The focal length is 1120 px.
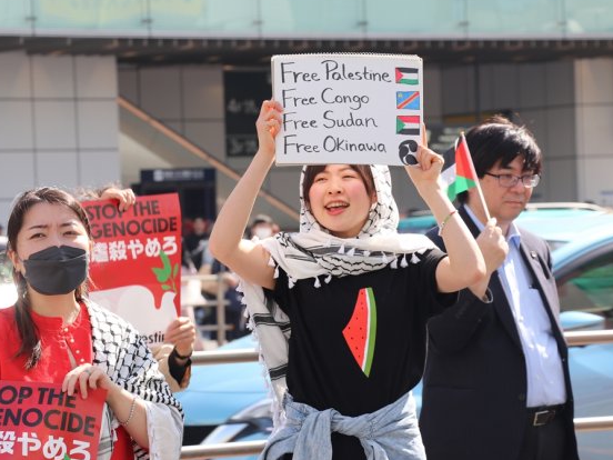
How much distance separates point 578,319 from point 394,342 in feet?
8.19

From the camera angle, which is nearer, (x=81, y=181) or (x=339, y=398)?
(x=339, y=398)

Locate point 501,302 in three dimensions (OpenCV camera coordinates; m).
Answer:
(0.71, 0.27, 4.11)

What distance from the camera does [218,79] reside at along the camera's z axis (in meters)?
33.4

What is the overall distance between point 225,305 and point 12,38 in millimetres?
10883

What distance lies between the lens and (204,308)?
1644 centimetres

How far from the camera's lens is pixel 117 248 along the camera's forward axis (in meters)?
4.41

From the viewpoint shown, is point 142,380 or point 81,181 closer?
point 142,380

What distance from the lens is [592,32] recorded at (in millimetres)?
28615

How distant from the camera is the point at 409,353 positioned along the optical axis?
3.44 metres

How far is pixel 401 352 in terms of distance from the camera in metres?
3.41

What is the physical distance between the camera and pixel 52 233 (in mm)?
3204

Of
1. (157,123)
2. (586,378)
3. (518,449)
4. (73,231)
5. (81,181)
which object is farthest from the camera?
(157,123)

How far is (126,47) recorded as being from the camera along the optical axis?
25.6m

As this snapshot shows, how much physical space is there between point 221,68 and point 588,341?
28792mm

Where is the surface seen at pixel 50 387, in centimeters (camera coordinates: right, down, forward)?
(-69, 43, 301)

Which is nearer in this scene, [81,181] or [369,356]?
[369,356]

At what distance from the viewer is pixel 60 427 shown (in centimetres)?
301

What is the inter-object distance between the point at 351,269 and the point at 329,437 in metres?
0.51

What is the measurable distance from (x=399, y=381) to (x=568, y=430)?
1.12m

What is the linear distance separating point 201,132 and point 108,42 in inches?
346

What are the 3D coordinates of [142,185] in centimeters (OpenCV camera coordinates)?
(-437, -120, 2982)

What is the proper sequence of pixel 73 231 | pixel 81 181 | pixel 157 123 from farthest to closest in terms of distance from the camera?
pixel 157 123 > pixel 81 181 > pixel 73 231
